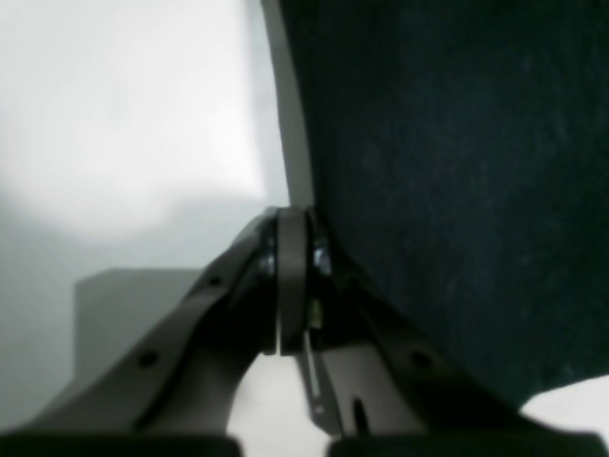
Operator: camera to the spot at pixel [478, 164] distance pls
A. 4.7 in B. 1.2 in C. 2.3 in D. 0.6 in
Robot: A
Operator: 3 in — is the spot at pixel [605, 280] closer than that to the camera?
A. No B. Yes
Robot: A
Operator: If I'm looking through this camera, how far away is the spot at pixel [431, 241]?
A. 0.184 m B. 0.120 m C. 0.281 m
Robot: B
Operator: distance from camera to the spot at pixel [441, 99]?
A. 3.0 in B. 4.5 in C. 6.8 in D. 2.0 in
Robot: B
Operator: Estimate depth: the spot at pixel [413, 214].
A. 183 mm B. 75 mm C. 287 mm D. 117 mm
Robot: D
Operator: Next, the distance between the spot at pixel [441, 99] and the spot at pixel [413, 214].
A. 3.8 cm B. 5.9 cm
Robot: A
